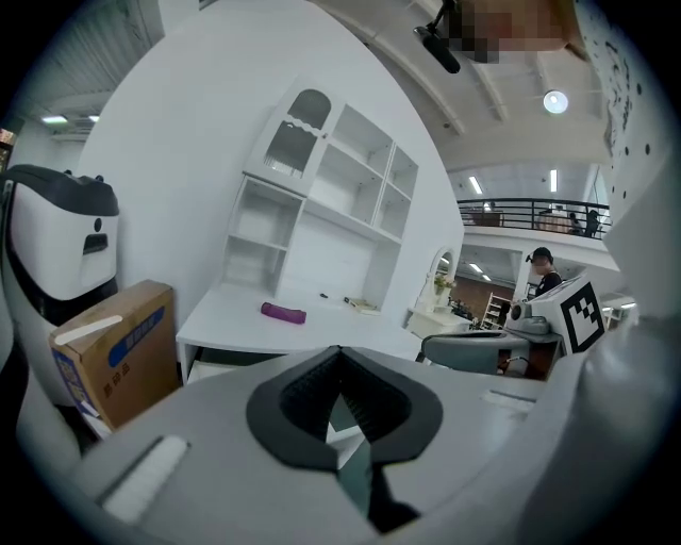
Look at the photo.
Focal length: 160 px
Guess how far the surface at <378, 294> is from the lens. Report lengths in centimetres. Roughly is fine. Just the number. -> 111
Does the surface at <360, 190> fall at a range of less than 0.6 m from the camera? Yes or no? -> no
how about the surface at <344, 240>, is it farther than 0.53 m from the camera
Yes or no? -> yes
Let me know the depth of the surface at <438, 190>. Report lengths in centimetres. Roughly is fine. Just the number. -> 154
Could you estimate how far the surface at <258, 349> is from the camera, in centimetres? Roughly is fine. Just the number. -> 35
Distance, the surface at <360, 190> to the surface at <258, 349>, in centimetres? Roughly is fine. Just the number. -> 107
